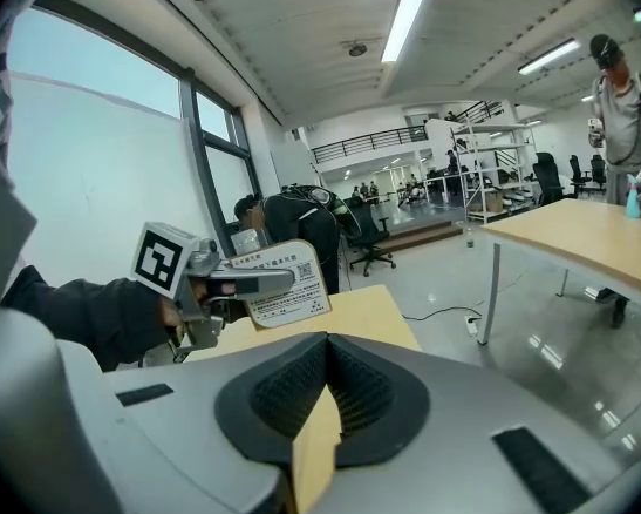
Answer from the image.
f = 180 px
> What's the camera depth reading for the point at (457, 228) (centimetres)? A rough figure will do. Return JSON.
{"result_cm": 258}
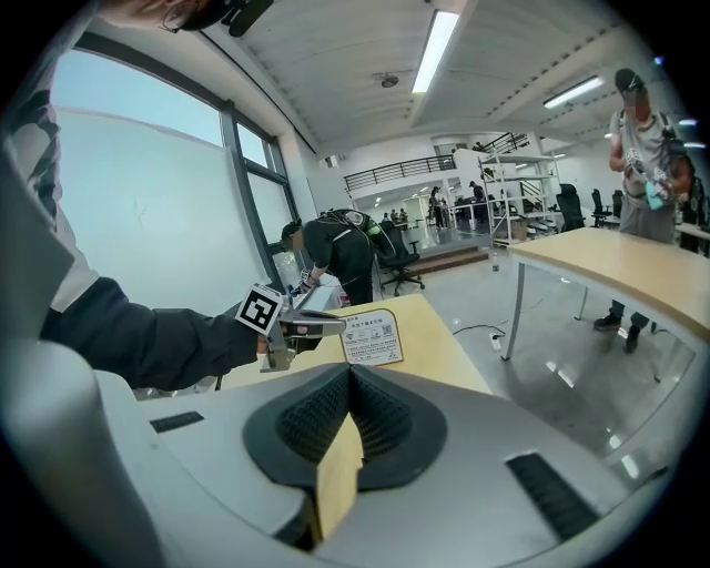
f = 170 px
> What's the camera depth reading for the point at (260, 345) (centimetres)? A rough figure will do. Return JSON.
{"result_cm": 27}
